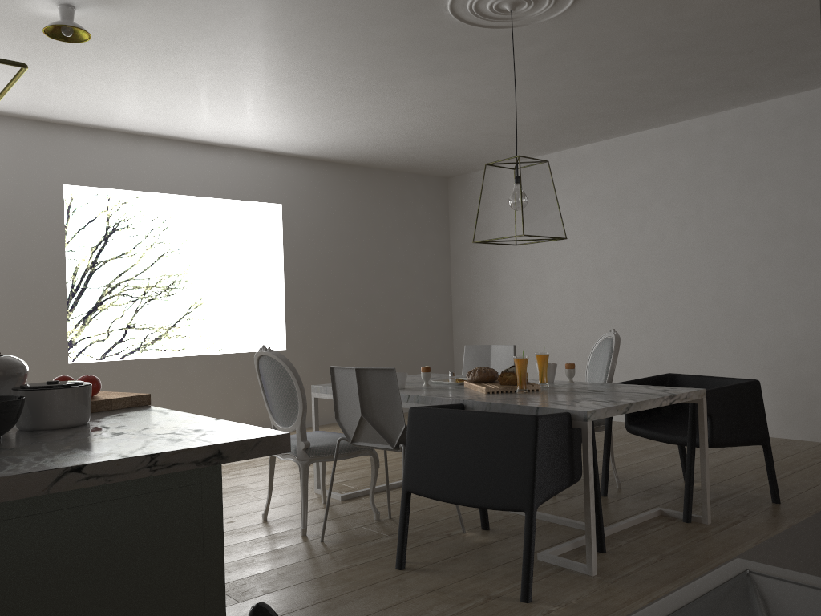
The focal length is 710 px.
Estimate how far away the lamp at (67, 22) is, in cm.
319.0
